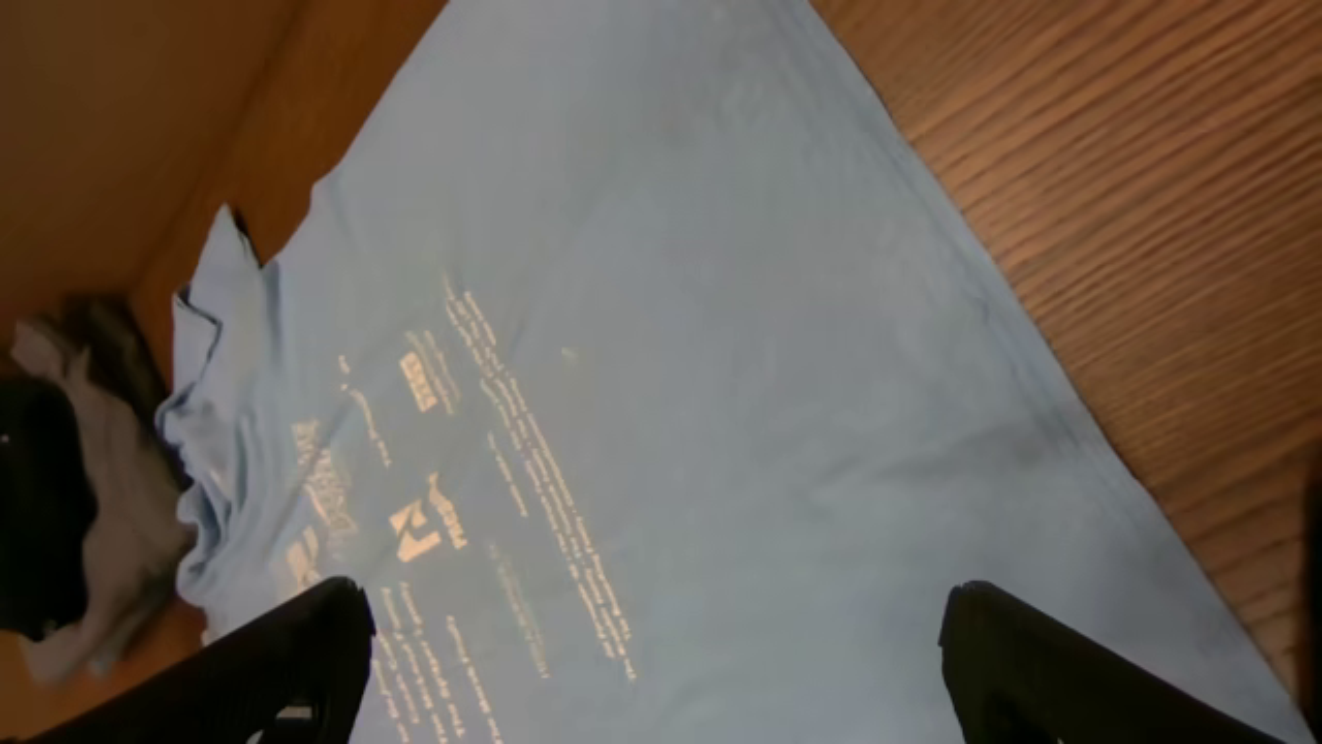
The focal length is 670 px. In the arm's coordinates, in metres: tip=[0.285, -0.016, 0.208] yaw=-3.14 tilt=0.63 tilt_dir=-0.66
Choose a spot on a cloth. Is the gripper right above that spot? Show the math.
Cloth: at (626, 391)
Spot straight below the gripper: (913, 427)
Error right in the picture ≈ -0.146 m
Error up in the picture ≈ 0.007 m
Picture right, in the arm's axes = (cos(yaw), sin(yaw)) = (cos(-3.14), sin(-3.14)) = (-1.000, -0.002)
Picture up, in the arm's axes = (-sin(yaw), cos(yaw)) = (0.002, -1.000)
Move = error right · picture right + error up · picture up = -0.146 · (-1.000, -0.002) + 0.007 · (0.002, -1.000) = (0.146, -0.007) m
Goal = tip + move = (0.285, -0.016) + (0.146, -0.007) = (0.431, -0.023) m
Length of the move = √(0.146² + (-0.007)²) = 0.146 m
Lined up (within 0.02 m)? 0.146 ≥ 0.02, so no
